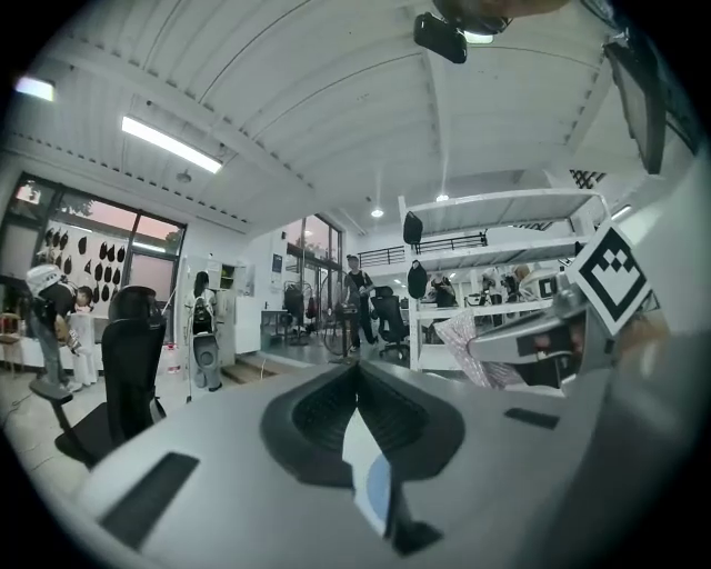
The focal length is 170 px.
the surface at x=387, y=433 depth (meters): 0.07
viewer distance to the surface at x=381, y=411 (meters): 0.08
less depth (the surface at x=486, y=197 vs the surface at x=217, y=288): surface at x=486, y=197
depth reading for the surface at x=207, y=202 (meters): 2.22
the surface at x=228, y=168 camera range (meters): 1.66
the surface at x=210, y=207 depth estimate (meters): 2.36
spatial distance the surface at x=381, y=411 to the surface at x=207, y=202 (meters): 3.69
